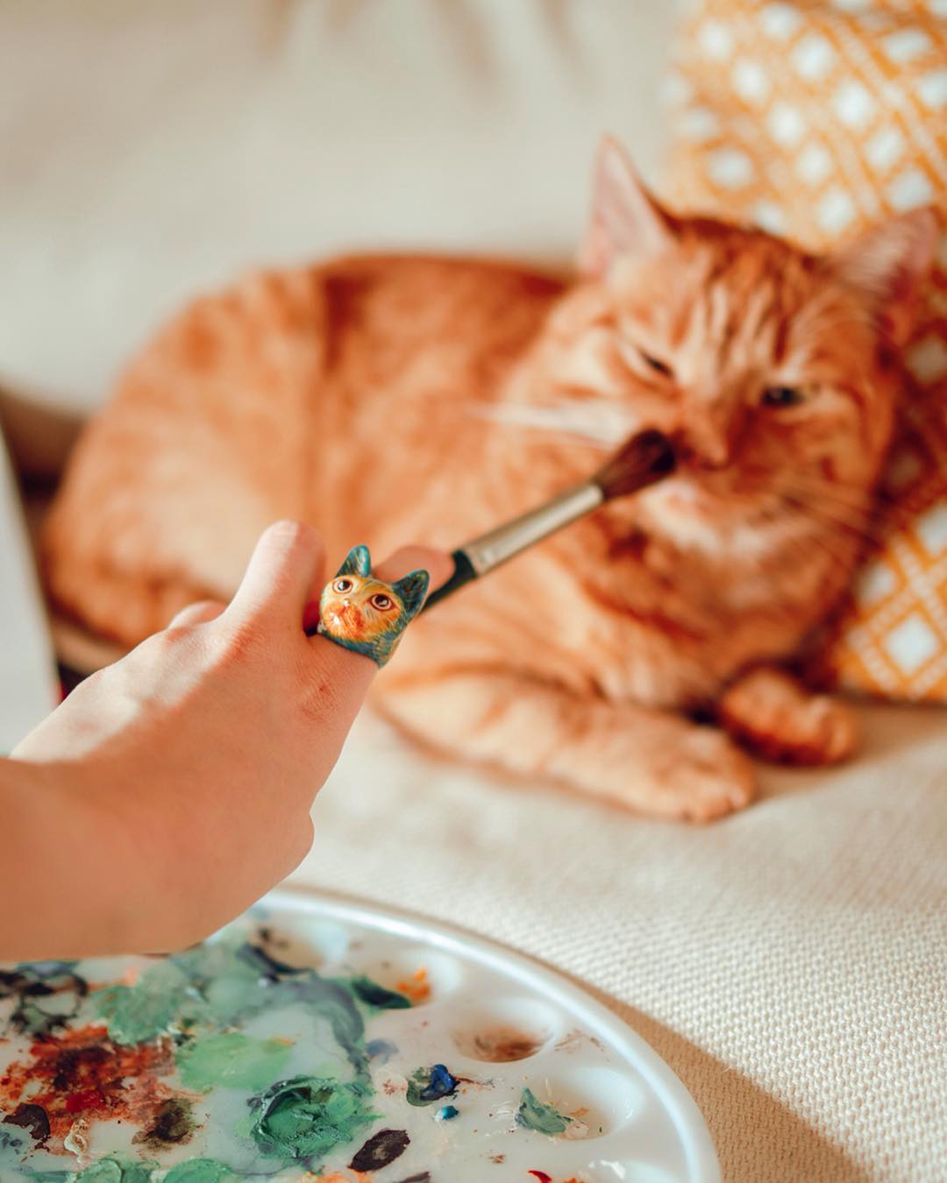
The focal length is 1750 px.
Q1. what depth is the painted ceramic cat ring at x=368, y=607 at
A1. 16.4 inches

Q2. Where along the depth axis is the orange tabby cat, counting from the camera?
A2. 24.8 inches

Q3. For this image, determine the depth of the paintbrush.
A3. 19.6 inches

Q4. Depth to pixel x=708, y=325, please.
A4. 22.6 inches

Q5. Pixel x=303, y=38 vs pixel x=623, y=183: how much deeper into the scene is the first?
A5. 4.9 inches

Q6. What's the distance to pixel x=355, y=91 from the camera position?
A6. 27.5 inches

